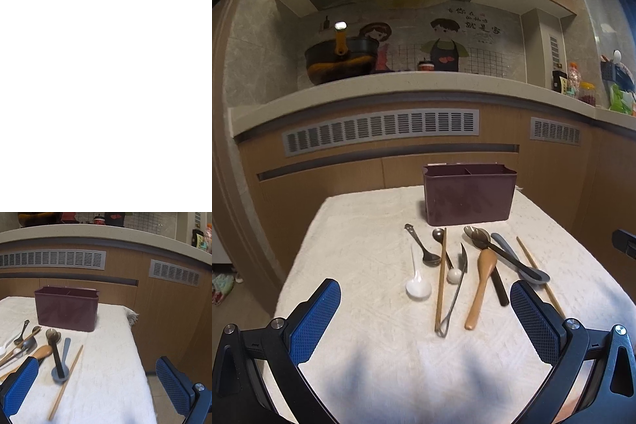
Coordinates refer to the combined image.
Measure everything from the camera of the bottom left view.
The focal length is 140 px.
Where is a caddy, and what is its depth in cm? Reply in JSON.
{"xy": [67, 311], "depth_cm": 37.6}
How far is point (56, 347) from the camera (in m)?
0.308
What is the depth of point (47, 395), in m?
0.205
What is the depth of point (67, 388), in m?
0.225
